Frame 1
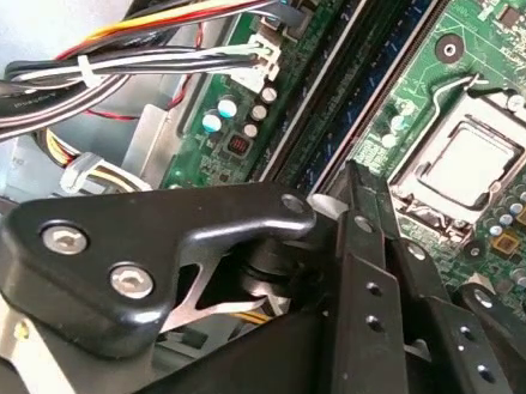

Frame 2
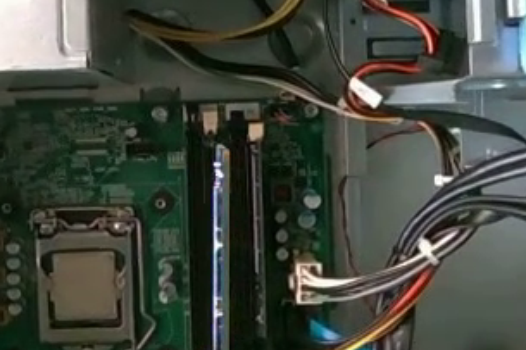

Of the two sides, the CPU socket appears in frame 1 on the right.
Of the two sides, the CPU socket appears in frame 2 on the left.
